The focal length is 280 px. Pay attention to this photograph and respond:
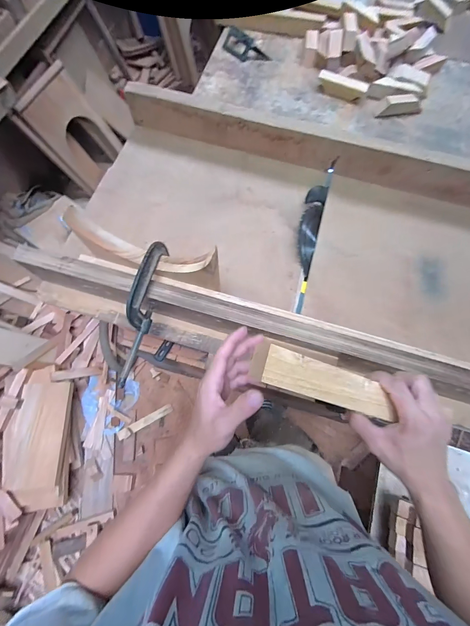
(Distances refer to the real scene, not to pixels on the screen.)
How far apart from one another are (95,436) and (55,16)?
2235 mm

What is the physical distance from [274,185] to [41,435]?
1.36m

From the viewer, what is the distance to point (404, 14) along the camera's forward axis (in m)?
1.12

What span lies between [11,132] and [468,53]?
2.26m

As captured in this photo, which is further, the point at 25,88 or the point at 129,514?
the point at 25,88

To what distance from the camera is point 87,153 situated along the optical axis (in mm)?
1897

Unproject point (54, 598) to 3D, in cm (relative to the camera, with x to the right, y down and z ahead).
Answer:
(-18.9, 30.0, 29.3)

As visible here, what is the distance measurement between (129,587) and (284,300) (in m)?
0.53

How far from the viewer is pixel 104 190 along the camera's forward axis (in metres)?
0.75

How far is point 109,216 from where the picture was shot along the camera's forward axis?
2.342 feet

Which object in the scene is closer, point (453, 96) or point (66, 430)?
point (453, 96)

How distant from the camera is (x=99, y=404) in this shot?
4.570 feet

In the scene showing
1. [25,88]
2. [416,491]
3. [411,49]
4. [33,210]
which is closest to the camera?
[416,491]

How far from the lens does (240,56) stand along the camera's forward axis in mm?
1036

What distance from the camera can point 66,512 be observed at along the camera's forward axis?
126.9 centimetres

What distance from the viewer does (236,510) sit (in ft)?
1.09

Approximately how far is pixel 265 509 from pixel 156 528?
136 mm

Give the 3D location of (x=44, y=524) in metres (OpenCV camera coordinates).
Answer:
(-0.869, 0.966, 1.275)

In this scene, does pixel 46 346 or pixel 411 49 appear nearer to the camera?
pixel 411 49

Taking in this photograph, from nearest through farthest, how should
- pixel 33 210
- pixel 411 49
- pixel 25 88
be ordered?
pixel 411 49, pixel 25 88, pixel 33 210

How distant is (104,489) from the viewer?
1.33 metres

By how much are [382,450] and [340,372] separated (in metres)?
0.11

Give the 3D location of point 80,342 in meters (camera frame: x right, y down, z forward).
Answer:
(-0.805, 0.156, 1.459)
